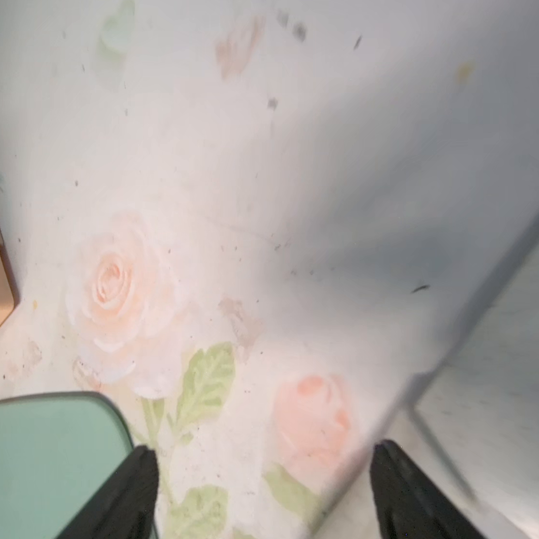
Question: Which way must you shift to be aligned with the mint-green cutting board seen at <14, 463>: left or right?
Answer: Left

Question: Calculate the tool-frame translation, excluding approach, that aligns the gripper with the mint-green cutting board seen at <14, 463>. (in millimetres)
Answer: Left 198 millimetres, down 165 millimetres

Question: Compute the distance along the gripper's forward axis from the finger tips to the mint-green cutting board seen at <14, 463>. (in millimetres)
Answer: 105 millimetres

